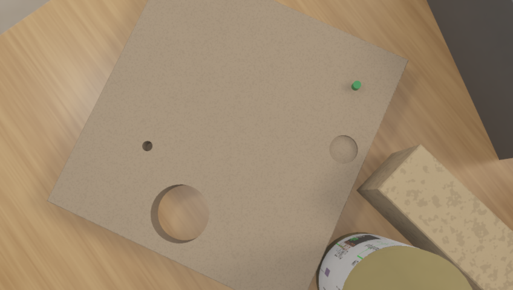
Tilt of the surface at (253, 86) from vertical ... 90 deg
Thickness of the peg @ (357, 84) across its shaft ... 0.2 inches
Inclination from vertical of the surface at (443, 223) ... 90 deg
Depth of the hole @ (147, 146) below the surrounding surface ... 0.5 inches
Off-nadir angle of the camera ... 6 deg
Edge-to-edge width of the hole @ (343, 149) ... 0.7 inches
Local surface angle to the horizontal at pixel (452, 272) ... 61 deg
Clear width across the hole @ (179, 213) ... 1.4 inches
